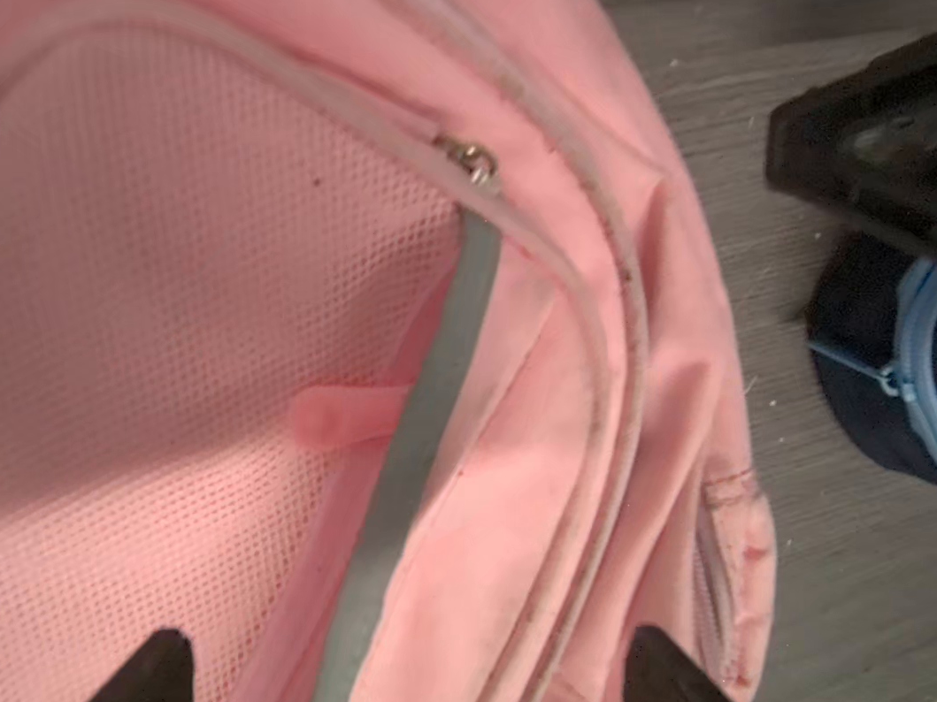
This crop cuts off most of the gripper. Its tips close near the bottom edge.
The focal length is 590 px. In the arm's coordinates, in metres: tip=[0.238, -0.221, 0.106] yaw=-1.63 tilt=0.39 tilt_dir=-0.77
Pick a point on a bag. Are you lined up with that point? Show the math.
Bag: pixel (252, 347)
Going straight down, the gripper lands at: (359, 572)
Error right in the image ≈ -0.019 m
Error up in the image ≈ 0.043 m
Image right, in the arm's axes = (cos(yaw), sin(yaw)) = (cos(-1.63), sin(-1.63)) = (-0.059, -0.998)
Image up, in the arm's axes = (-sin(yaw), cos(yaw)) = (0.998, -0.059)
Move = error right × image right + error up × image up = -0.019 × (-0.059, -0.998) + 0.043 × (0.998, -0.059) = (0.044, 0.016) m
Goal = tip + move = (0.238, -0.221) + (0.044, 0.016) = (0.282, -0.205) m
Length of the move = √(0.044² + 0.016²) = 0.047 m
Lined up (within 0.02 m)? 0.047 ≥ 0.02, so no
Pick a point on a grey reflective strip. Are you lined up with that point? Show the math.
Grey reflective strip: pixel (411, 451)
Going straight down, the gripper lands at: (359, 572)
Error right in the image ≈ 0.011 m
Error up in the image ≈ 0.024 m
Image right, in the arm's axes = (cos(yaw), sin(yaw)) = (cos(-1.63), sin(-1.63)) = (-0.059, -0.998)
Image up, in the arm's axes = (-sin(yaw), cos(yaw)) = (0.998, -0.059)
Move = error right × image right + error up × image up = 0.011 × (-0.059, -0.998) + 0.024 × (0.998, -0.059) = (0.023, -0.012) m
Goal = tip + move = (0.238, -0.221) + (0.023, -0.012) = (0.261, -0.233) m
Length of the move = √(0.023² + (-0.012)²) = 0.026 m
Lined up (within 0.02 m)? 0.026 ≥ 0.02, so no
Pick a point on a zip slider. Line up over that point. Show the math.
Zip slider: pixel (471, 156)
Going straight down, the gripper lands at: (359, 572)
Error right in the image ≈ 0.026 m
Error up in the image ≈ 0.078 m
Image right, in the arm's axes = (cos(yaw), sin(yaw)) = (cos(-1.63), sin(-1.63)) = (-0.059, -0.998)
Image up, in the arm's axes = (-sin(yaw), cos(yaw)) = (0.998, -0.059)
Move = error right × image right + error up × image up = 0.026 × (-0.059, -0.998) + 0.078 × (0.998, -0.059) = (0.076, -0.031) m
Goal = tip + move = (0.238, -0.221) + (0.076, -0.031) = (0.314, -0.252) m
Length of the move = √(0.076² + (-0.031)²) = 0.082 m
Lined up before moving (within 0.02 m)? 0.082 ≥ 0.02, so no
